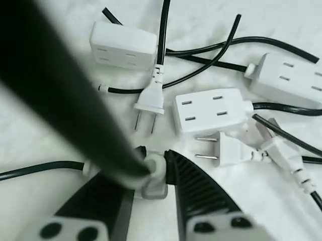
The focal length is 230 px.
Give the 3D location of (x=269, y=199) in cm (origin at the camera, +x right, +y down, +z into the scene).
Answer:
(7.3, 5.4, 15.1)

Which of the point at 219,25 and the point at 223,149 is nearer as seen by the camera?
the point at 223,149

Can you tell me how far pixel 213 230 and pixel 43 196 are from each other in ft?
0.433

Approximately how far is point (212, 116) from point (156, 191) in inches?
2.41

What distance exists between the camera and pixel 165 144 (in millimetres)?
167

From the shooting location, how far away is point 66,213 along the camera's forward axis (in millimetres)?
81

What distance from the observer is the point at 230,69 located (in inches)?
7.26

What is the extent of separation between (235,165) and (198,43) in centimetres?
10.5

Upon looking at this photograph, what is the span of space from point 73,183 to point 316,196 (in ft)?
0.521

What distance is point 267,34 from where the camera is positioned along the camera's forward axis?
0.635 feet

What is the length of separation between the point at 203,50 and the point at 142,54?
0.053m

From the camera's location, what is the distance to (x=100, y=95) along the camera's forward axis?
0.591ft

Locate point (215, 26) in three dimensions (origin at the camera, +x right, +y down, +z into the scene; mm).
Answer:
(50, -79, 199)

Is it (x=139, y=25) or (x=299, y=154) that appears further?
(x=139, y=25)

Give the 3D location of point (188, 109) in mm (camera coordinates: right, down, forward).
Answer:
(21, -6, 155)

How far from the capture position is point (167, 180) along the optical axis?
12.4cm

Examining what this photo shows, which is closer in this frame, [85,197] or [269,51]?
[85,197]

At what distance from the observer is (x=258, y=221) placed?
148 millimetres

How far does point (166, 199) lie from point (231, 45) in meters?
0.134

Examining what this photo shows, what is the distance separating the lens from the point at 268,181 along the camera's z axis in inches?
6.09

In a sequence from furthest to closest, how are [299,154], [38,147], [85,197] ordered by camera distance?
[38,147]
[299,154]
[85,197]

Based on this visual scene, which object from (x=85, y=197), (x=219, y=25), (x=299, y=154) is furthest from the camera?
(x=219, y=25)

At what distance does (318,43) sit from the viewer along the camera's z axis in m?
0.188
